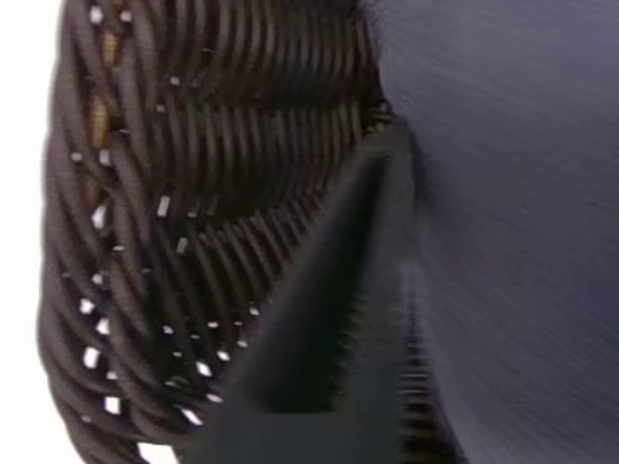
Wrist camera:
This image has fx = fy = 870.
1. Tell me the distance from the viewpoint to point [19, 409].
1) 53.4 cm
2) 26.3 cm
2)
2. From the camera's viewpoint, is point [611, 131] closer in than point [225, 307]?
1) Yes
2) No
1)
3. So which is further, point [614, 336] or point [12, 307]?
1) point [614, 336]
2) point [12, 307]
2)
